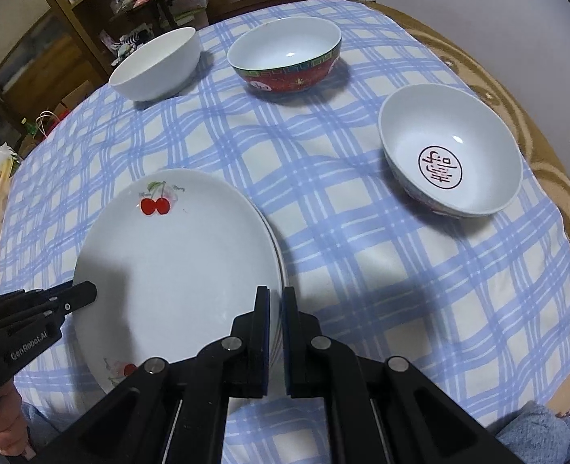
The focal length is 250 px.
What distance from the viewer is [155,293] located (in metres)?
0.171

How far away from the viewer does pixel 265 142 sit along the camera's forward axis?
19.4 cm

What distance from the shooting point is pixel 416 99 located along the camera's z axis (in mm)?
159

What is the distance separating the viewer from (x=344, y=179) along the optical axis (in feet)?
0.572

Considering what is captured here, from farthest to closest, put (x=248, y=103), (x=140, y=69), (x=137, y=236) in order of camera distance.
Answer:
1. (x=140, y=69)
2. (x=248, y=103)
3. (x=137, y=236)

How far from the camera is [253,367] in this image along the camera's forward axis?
70 mm

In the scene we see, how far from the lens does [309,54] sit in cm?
22.1

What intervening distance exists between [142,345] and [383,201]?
21.1 cm

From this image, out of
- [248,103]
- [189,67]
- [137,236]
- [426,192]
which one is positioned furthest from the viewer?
[189,67]

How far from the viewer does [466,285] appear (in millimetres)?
139

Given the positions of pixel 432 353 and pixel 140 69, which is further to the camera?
pixel 140 69

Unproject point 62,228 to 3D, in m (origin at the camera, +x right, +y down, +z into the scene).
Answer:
(-0.286, -0.004, 0.227)

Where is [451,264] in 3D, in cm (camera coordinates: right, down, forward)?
(11.6, 2.2, 14.5)

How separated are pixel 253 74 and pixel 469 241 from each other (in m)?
0.221

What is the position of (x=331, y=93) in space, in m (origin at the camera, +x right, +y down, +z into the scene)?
(0.047, -0.137, 0.219)

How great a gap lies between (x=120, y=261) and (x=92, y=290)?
37mm

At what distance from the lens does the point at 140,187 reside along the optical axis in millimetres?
175

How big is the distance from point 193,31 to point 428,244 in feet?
1.179

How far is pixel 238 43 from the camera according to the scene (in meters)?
0.206

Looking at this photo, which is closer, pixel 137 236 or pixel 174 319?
pixel 174 319

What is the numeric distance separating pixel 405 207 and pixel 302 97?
0.477 feet

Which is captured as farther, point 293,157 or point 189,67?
point 189,67

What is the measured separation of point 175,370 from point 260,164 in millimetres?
160
